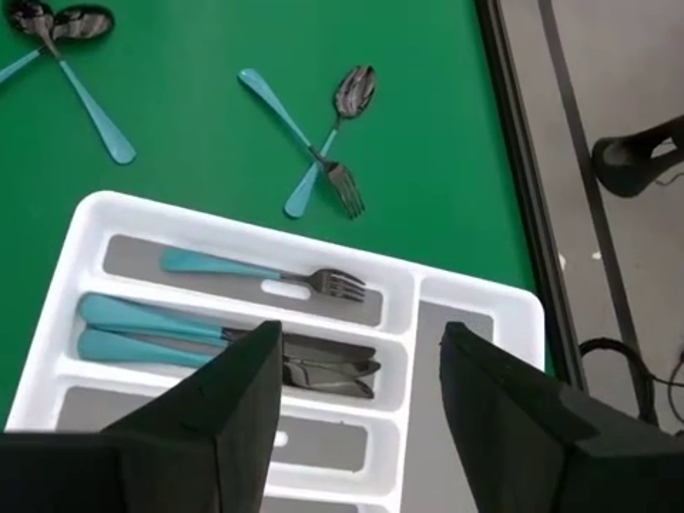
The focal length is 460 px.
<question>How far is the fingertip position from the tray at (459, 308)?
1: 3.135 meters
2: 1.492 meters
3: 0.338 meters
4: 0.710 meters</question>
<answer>3</answer>
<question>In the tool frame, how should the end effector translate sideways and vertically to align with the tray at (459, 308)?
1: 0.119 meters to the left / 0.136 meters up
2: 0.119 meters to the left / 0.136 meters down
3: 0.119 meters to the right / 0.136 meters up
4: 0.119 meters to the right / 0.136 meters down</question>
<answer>4</answer>
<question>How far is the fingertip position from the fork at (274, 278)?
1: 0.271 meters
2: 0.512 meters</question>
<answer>1</answer>
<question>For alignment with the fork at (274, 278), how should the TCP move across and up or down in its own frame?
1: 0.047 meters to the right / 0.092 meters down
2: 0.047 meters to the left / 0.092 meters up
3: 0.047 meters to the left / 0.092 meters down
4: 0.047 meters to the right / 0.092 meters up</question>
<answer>3</answer>
